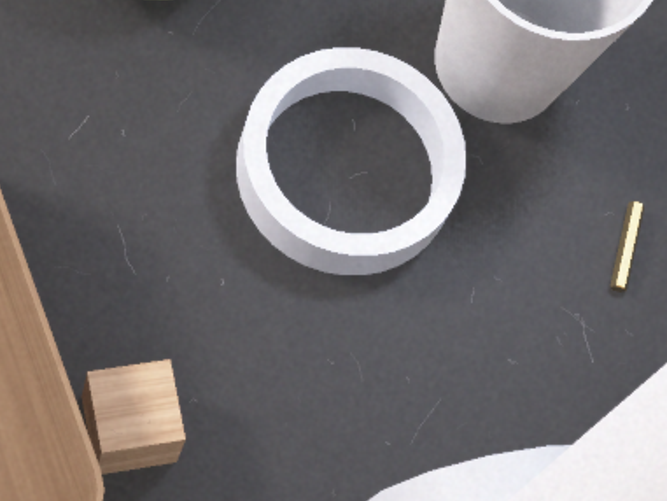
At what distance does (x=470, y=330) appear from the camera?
3.112ft

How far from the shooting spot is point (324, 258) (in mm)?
933

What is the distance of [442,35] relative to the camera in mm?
964

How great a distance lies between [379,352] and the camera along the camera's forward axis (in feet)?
3.077

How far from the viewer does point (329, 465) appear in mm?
917

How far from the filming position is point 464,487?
0.726 metres

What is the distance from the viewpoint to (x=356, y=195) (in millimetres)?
962
